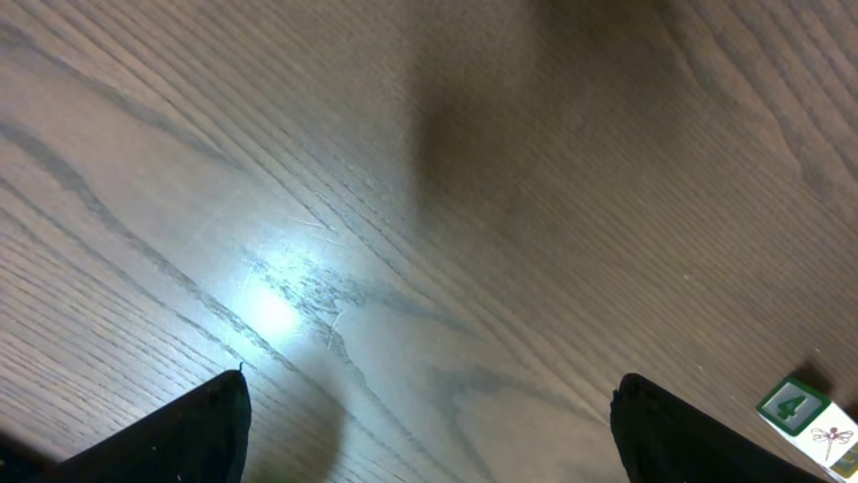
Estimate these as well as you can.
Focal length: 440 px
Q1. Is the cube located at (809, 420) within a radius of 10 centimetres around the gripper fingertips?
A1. no

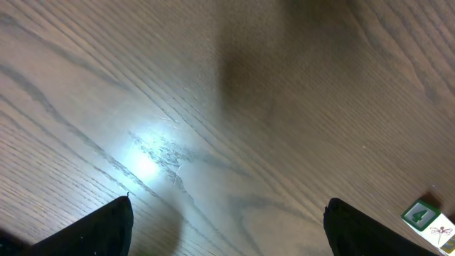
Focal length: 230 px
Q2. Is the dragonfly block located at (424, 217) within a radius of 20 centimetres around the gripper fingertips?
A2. no

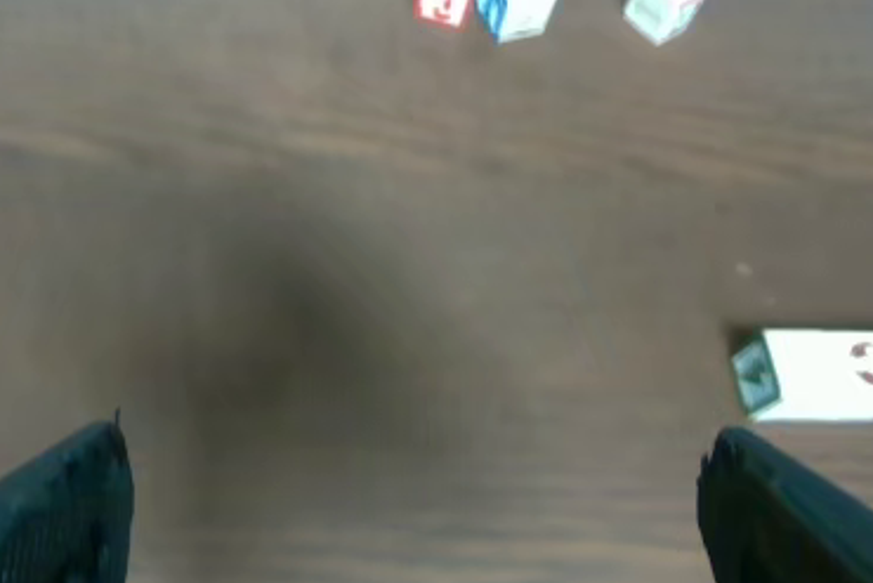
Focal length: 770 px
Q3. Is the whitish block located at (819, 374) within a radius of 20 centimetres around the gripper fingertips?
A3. no

